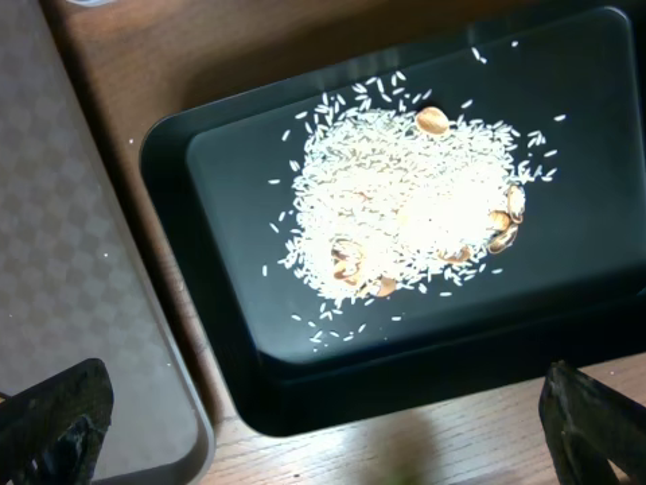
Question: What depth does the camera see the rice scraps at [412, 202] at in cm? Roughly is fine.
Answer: The range from the camera to the rice scraps at [412, 202] is 25 cm.

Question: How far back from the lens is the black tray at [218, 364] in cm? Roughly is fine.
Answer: From the viewpoint of this photo, the black tray at [218, 364] is 24 cm away.

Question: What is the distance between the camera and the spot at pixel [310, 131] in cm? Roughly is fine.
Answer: The spot at pixel [310, 131] has a depth from the camera of 24 cm.

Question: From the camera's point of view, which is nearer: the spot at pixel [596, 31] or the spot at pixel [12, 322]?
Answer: The spot at pixel [596, 31] and the spot at pixel [12, 322] differ in depth, and the closer of them is the spot at pixel [596, 31].

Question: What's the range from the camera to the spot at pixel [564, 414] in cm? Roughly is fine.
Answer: In this image, the depth of the spot at pixel [564, 414] is roughly 9 cm.

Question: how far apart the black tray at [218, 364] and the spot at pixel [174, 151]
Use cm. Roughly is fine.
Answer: A string stretched from the black tray at [218, 364] to the spot at pixel [174, 151] would measure 12 cm.

